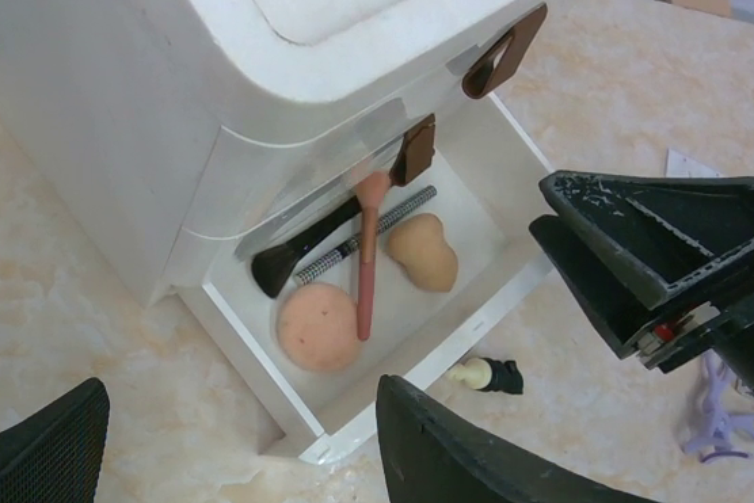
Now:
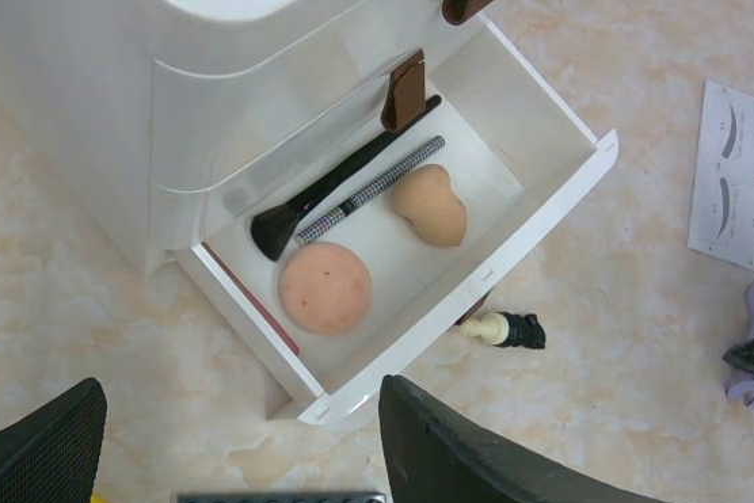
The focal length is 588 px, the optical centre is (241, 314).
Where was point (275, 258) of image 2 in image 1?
[274, 295]
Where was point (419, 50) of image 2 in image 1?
[431, 114]
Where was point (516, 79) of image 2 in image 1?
[507, 140]
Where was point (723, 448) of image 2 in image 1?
[679, 493]
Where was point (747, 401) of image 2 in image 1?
[702, 459]
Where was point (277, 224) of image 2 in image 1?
[277, 263]
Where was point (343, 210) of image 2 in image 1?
[340, 253]
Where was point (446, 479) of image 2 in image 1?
on the gripper
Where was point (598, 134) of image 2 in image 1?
hidden
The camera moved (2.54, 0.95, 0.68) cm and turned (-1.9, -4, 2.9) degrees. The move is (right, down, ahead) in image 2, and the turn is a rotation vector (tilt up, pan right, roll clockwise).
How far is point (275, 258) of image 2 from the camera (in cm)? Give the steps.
Same point in image 1: (274, 295)
Lens distortion: small
With the camera's turn undone = (274, 295) rotated by (1.9, 4, -2.9) degrees = (314, 273)
Disparity in x = 314 - 275 = 39 px
Pixels from centre = 314 - 241 = 73 px
Depth = (focal length * move right - pixels from centre * move ahead) / disparity = (588 * 2.54 - 73 * 0.68) / 39 = (1493.52 - 49.64) / 39 = 1443.88 / 39 = 37.0 cm
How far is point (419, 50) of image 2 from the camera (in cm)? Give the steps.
Same point in image 1: (431, 114)
Lens distortion: small
With the camera's turn undone = (431, 114) rotated by (1.9, 4, -2.9) degrees = (469, 76)
Disparity in x = 469 - 419 = 50 px
Pixels from centre = 469 - 241 = 228 px
Depth = (focal length * move right - pixels from centre * move ahead) / disparity = (588 * 2.54 - 228 * 0.68) / 50 = (1493.52 - 155.04) / 50 = 1338.48 / 50 = 26.8 cm
